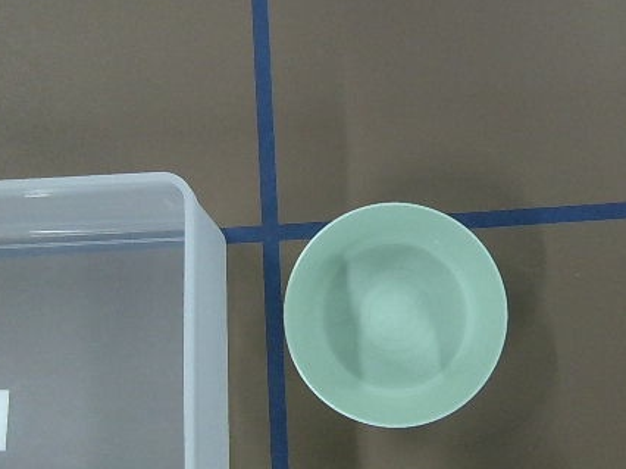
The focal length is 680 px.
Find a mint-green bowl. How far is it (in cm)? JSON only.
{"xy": [397, 296], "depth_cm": 40.8}
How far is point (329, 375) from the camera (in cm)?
38.8
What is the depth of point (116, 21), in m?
0.43
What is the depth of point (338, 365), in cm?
40.1
